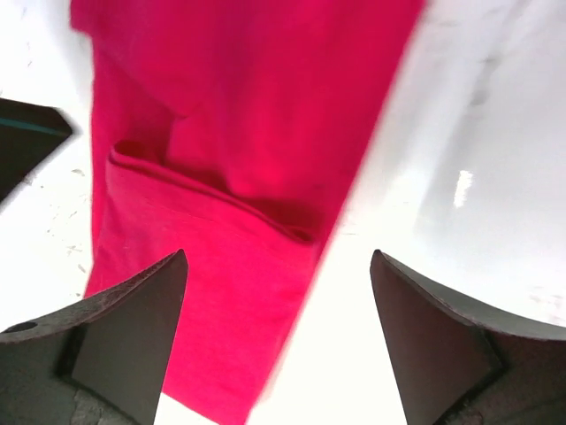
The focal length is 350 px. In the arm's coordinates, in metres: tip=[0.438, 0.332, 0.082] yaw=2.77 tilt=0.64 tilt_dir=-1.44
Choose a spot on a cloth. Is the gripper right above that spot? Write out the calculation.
Cloth: pixel (236, 108)
Going straight down, the gripper lands at: (309, 221)
Offset right in the picture ≈ -0.033 m
Offset up in the picture ≈ 0.062 m
Picture right, in the arm's axes = (cos(yaw), sin(yaw)) = (cos(2.77), sin(2.77)) = (-0.932, 0.363)
Picture up, in the arm's axes = (-sin(yaw), cos(yaw)) = (-0.363, -0.932)
Move = offset right × picture right + offset up × picture up = -0.033 × (-0.932, 0.363) + 0.062 × (-0.363, -0.932) = (0.008, -0.070) m
Target = tip + move = (0.438, 0.332) + (0.008, -0.070) = (0.446, 0.262) m
Distance to move = √(0.008² + (-0.070)²) = 0.070 m
Lined up (within 0.02 m)? 0.070 ≥ 0.02, so no
